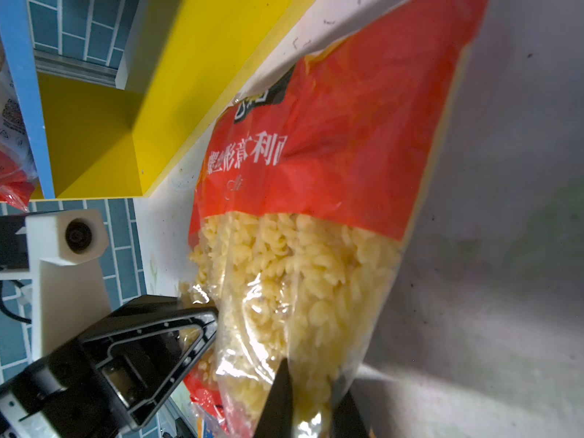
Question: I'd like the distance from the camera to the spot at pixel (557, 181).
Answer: 8.5 cm

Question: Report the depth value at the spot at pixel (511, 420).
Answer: 10.1 cm

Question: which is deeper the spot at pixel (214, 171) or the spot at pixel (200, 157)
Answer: the spot at pixel (200, 157)

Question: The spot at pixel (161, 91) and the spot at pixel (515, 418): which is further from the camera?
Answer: the spot at pixel (161, 91)

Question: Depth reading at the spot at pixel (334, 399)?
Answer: 7.2 cm

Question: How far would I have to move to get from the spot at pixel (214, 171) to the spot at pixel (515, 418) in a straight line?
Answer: 19.0 cm

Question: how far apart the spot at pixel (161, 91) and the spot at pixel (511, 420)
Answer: 45.5 cm

